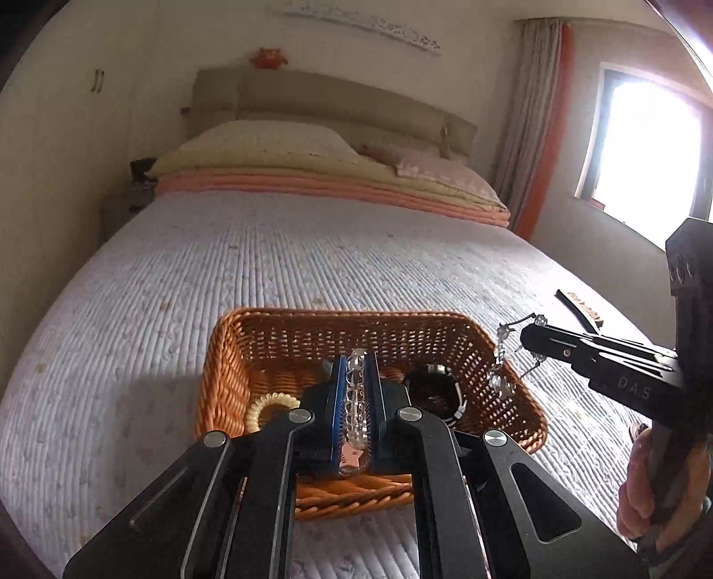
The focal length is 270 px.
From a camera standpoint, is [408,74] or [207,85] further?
[408,74]

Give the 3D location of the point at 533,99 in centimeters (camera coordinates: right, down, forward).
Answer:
(139.7, -154.8, 141.1)

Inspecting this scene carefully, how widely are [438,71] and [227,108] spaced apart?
144.0 centimetres

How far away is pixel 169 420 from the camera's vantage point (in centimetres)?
18.5

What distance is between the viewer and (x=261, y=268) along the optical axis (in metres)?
0.447

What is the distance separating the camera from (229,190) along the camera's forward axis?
86.5cm

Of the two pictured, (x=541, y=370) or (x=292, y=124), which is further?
(x=292, y=124)

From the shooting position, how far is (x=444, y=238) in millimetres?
862

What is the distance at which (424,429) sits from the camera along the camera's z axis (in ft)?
0.235

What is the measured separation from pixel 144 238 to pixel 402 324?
21.72 inches

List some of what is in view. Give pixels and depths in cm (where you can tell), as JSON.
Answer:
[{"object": "basket", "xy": [370, 338], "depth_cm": 28.7}, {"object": "clear bead bracelet", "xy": [356, 391]}, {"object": "pale coiled hair tie", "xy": [269, 406]}, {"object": "quilted bed", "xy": [267, 258], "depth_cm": 48.1}]

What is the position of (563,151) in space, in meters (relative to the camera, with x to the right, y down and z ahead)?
(1.537, -1.067, 1.389)

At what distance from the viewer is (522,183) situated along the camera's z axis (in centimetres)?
169.9

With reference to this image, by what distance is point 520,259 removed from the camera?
35.40 inches

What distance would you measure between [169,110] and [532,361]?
2019mm

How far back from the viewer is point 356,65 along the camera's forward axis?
128.4 centimetres

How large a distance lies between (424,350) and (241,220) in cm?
54.1

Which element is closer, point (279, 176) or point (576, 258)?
point (279, 176)
